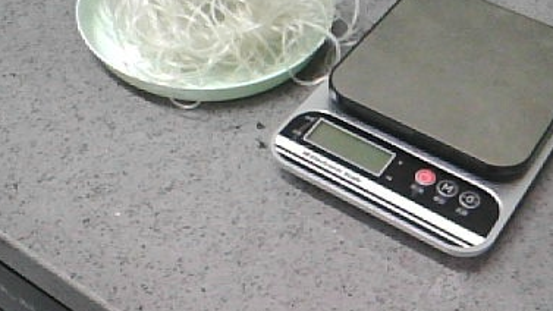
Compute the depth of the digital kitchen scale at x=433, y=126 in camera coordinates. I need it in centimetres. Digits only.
43.2
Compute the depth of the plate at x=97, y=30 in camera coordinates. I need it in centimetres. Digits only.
51.4
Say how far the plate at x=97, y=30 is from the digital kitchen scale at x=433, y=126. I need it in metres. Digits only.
0.250
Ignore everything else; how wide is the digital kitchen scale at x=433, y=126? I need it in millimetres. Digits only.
141
